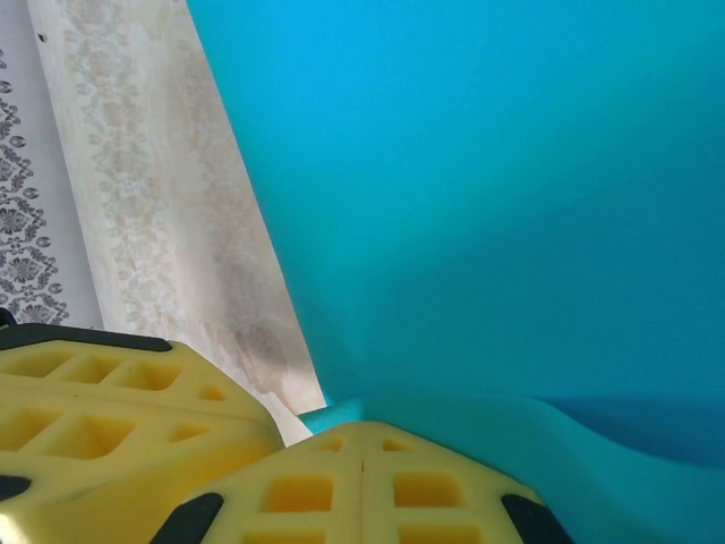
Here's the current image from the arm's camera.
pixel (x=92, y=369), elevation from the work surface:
4.7 cm
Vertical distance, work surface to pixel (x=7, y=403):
6.0 cm
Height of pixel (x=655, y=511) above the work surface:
0.0 cm
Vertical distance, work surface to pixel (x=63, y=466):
5.4 cm
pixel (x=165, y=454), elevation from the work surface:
4.2 cm
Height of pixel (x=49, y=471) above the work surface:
5.6 cm
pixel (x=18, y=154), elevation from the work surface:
4.0 cm
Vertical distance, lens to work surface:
5.1 cm
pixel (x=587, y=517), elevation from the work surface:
0.0 cm
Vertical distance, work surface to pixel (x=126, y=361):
4.1 cm
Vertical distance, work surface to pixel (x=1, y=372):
6.0 cm
